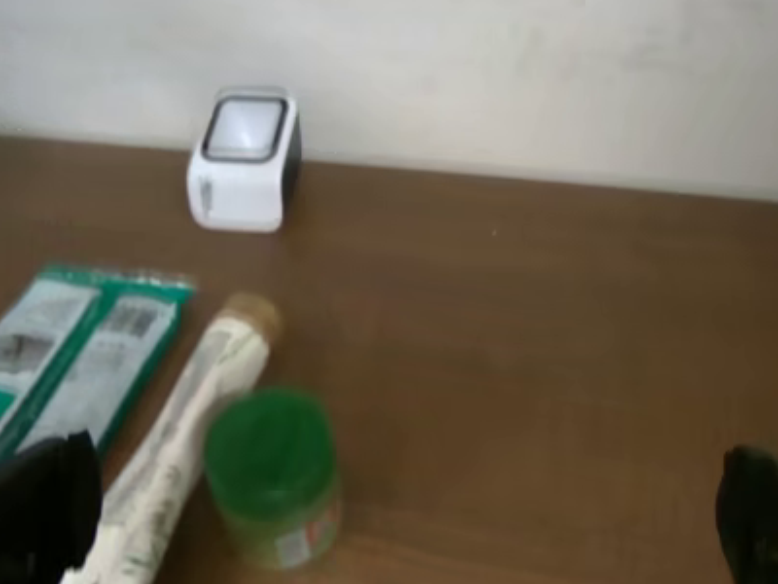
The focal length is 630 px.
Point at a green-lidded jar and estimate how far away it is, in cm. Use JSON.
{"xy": [271, 470], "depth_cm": 31.2}
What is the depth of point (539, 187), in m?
0.66
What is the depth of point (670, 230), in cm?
59.7
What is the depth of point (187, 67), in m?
0.66
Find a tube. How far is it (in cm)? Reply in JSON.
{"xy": [150, 491], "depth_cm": 34.6}
